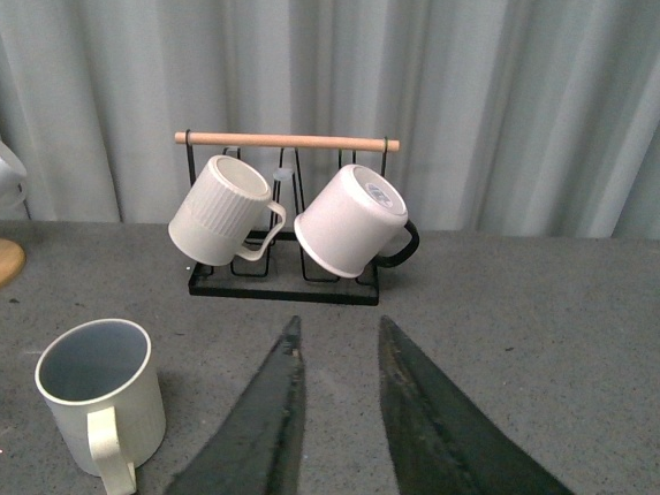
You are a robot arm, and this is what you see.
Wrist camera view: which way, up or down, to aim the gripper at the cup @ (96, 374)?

Down

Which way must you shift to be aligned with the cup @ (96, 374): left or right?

Left

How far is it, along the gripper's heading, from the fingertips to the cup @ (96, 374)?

187 mm

